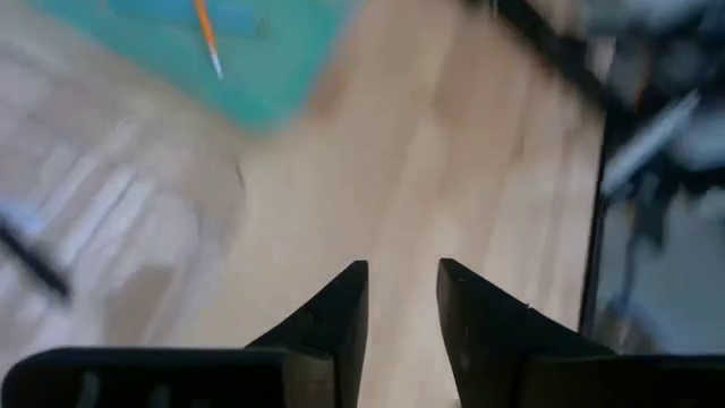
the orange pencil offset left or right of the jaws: 0.143 m to the left
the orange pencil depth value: 0.299 m
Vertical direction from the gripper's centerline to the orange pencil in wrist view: up
